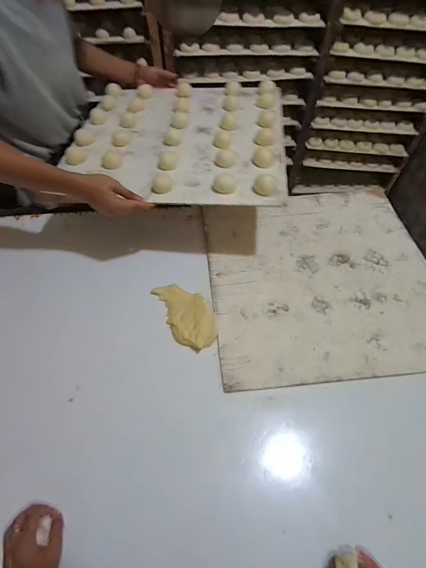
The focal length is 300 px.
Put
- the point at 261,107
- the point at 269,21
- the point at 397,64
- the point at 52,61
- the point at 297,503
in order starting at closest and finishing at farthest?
the point at 297,503, the point at 52,61, the point at 261,107, the point at 269,21, the point at 397,64

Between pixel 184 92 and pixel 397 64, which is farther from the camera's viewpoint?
pixel 397 64

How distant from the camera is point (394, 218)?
870mm

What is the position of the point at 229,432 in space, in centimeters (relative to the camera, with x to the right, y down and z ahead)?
(3.2, 28.9, 58.3)

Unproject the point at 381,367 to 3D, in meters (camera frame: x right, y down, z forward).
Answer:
(0.357, 0.177, 0.634)

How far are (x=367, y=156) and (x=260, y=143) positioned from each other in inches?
43.10

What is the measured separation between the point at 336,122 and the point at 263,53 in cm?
49.3

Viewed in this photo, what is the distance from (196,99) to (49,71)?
1.349ft

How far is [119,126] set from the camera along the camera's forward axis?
2.808 ft

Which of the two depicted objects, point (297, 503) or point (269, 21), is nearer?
point (297, 503)

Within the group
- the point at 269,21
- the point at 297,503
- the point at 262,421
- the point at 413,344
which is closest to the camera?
the point at 297,503

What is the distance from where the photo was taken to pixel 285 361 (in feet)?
2.088

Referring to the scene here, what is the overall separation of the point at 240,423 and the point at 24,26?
958 mm

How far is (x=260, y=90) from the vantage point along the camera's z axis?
0.908 meters

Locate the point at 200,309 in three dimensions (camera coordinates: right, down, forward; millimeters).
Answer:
(-29, 58, 676)

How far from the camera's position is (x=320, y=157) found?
5.134 ft

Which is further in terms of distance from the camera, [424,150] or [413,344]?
[424,150]

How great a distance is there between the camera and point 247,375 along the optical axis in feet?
2.022

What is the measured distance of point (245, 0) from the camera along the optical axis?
1.076 metres

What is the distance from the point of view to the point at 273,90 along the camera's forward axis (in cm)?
90.5

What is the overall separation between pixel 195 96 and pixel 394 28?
0.876 metres

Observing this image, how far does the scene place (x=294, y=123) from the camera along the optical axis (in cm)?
141.0

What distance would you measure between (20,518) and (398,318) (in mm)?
808
